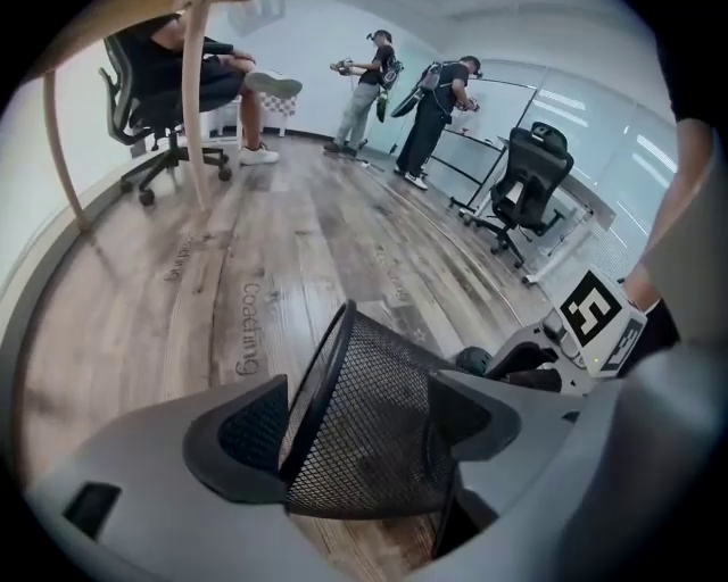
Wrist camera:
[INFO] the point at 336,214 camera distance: 26.7 inches
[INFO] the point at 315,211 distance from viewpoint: 25.3 inches
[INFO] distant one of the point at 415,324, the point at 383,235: The point at 383,235
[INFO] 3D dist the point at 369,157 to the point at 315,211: 91.5 inches
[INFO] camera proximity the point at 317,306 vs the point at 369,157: The point at 317,306
